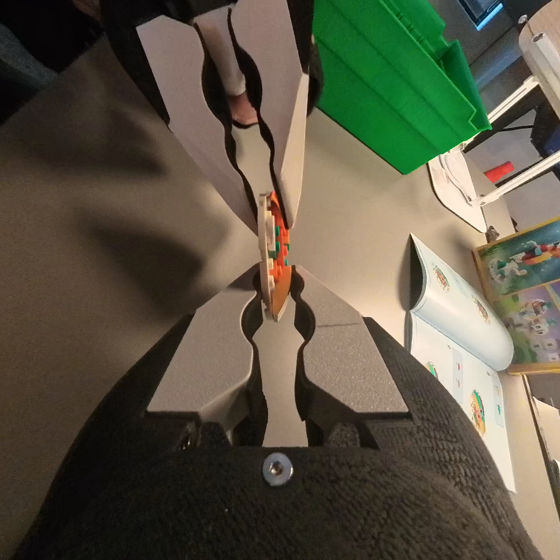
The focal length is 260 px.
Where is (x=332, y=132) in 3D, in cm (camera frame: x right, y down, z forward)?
(6.4, -17.7, 31.9)

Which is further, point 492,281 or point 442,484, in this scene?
point 492,281

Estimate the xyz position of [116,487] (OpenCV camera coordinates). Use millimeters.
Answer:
(-30, 39, 46)

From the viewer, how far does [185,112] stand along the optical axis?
118 millimetres

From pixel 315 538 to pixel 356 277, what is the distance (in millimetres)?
220

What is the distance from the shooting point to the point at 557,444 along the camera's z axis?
0.347 m

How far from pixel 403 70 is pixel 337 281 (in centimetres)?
22.8

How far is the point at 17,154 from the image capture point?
13.5 cm

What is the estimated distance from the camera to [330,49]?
0.873 ft

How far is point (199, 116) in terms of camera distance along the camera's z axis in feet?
0.387

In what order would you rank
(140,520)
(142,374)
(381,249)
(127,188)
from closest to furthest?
(140,520) < (142,374) < (127,188) < (381,249)

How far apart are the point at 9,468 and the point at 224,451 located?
107mm

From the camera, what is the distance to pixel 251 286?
0.113m

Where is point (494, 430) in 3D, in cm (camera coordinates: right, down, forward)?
(23.2, 16.4, 27.4)

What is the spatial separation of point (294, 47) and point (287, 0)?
0.059 ft

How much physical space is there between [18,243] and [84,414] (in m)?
0.085

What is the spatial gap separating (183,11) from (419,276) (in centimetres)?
30.5

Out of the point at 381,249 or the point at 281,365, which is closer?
the point at 281,365

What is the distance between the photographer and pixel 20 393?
0.341 feet

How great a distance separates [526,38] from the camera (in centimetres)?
41.9

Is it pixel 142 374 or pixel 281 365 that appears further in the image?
pixel 281 365

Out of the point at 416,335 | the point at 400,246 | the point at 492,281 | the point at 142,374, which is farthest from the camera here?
the point at 492,281

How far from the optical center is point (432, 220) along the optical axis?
38.3 cm
